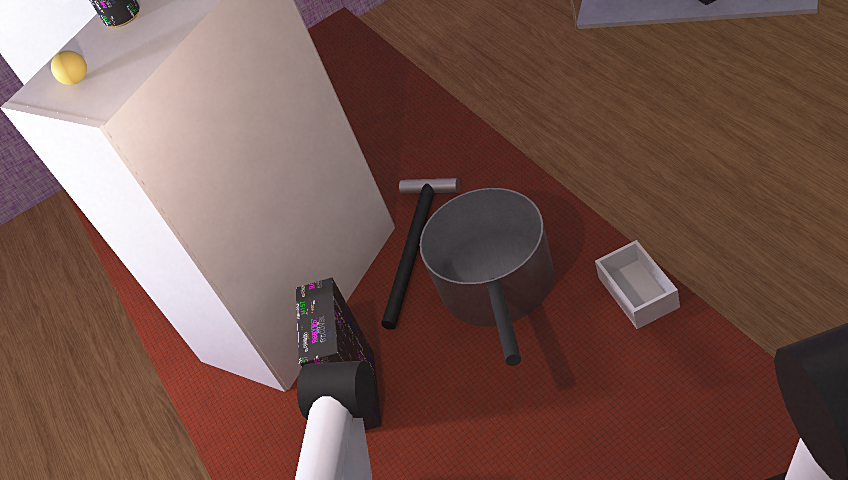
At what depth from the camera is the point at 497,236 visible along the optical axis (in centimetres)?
164.1

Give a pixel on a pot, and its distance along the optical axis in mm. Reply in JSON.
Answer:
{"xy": [487, 251], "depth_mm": 1624}

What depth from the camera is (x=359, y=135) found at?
6.331ft

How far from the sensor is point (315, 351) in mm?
1324

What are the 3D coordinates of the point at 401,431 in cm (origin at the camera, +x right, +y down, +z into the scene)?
(-3.4, 29.0, 144.0)

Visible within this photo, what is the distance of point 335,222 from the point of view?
1.57 m

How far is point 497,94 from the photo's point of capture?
3.32 metres

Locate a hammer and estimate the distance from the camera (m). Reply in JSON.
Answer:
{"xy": [413, 239], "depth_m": 1.663}

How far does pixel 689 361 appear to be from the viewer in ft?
4.54

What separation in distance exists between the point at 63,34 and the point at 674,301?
1049 millimetres

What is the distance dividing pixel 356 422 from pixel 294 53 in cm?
58.5

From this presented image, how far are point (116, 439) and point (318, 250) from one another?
1.53 m

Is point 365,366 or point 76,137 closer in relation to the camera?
point 365,366

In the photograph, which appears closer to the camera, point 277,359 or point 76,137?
point 76,137

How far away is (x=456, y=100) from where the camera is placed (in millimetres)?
1918

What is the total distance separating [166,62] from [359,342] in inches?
20.47

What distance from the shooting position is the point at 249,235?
54.82 inches

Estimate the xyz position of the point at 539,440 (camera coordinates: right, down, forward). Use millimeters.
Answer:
(166, 288, 1366)

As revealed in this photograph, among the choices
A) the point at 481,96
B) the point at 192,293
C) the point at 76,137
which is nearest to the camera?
the point at 76,137
